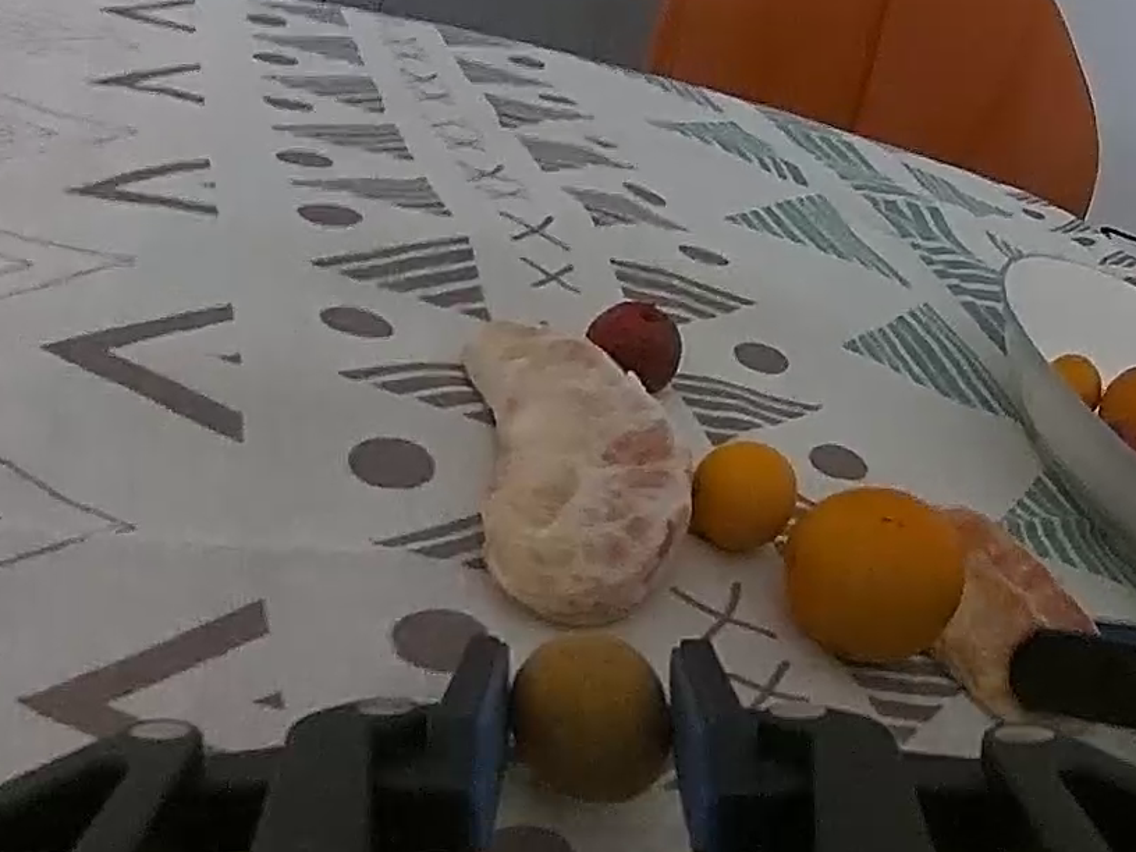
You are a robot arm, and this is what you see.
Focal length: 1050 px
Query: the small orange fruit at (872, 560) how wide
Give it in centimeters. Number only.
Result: 3
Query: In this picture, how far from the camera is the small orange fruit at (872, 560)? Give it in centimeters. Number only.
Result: 19
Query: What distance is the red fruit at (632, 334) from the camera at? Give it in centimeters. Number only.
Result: 25
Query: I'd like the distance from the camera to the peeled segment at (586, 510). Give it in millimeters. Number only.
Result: 193
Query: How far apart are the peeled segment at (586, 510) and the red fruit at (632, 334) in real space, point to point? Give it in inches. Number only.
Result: 3
